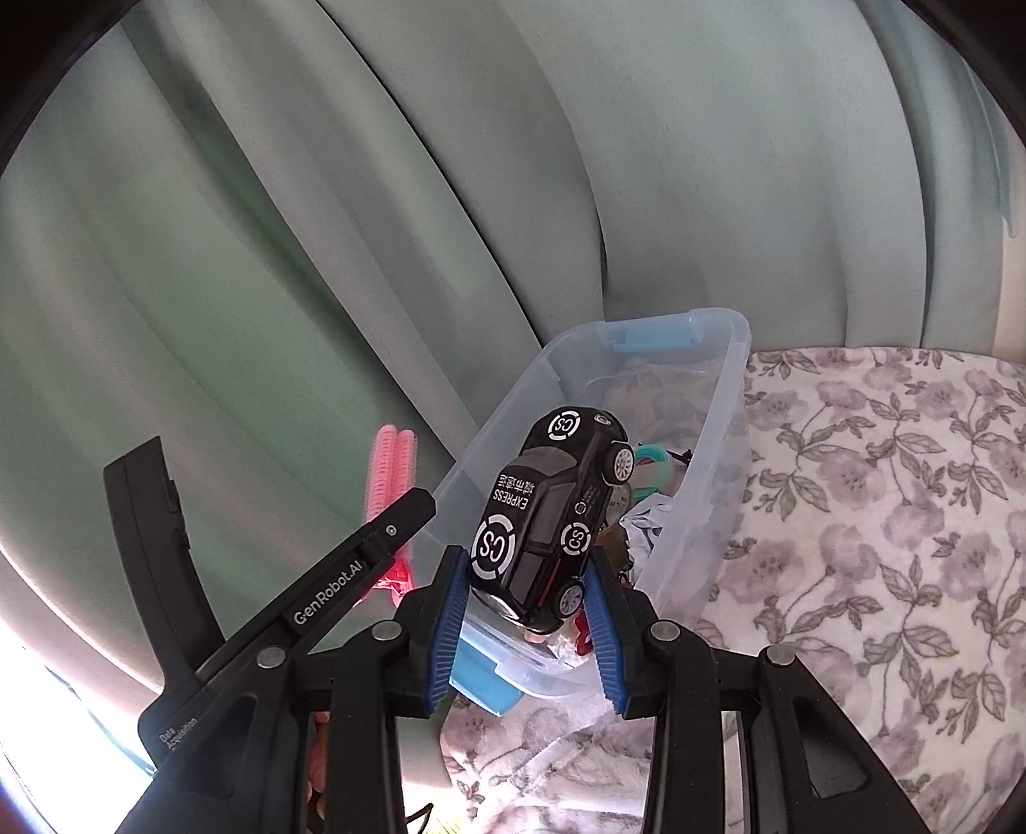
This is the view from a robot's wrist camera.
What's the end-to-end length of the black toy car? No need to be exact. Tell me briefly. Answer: I'd put the black toy car at 7 centimetres.
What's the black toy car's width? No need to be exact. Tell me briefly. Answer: I'd put it at 3 centimetres.
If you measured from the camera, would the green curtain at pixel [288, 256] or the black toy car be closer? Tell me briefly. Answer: Going with the black toy car.
